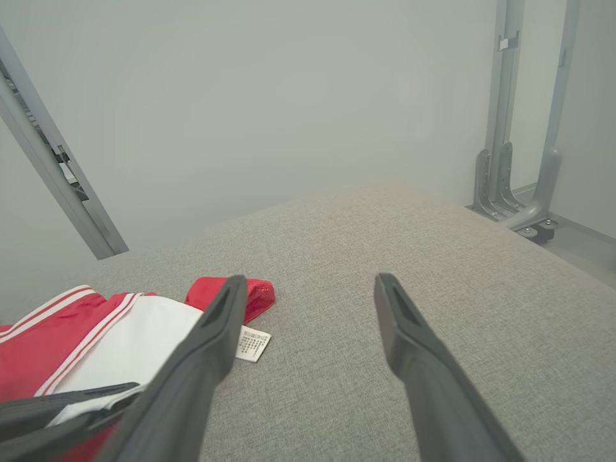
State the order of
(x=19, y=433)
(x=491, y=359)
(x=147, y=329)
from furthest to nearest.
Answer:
1. (x=147, y=329)
2. (x=491, y=359)
3. (x=19, y=433)

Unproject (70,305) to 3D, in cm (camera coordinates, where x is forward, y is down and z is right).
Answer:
(28.0, 6.7, -21.7)

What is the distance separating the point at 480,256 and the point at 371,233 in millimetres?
113

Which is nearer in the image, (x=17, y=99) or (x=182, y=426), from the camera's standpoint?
(x=182, y=426)

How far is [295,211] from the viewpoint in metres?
0.461

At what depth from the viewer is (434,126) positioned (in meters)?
0.821

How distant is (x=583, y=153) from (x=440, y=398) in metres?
0.888

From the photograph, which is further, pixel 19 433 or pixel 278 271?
pixel 278 271

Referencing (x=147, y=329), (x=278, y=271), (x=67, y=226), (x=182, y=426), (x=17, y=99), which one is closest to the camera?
(x=182, y=426)

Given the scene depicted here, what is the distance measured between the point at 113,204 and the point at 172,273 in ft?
1.491

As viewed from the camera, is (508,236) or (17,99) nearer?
(508,236)

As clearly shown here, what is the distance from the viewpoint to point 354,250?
333mm

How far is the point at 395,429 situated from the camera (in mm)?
175

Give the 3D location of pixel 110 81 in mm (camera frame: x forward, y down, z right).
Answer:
(612, -282, -373)

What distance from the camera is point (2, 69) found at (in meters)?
0.559

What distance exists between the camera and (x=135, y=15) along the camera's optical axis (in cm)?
58.1

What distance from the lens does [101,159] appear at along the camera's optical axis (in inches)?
25.97

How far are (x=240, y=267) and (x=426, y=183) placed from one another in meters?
0.697

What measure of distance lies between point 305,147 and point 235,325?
709 millimetres

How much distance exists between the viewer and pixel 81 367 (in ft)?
0.710

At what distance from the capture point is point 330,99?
72.9cm

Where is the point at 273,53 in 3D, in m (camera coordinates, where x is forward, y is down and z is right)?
(0.663, -0.356, -0.071)

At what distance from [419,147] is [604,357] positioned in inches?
28.05
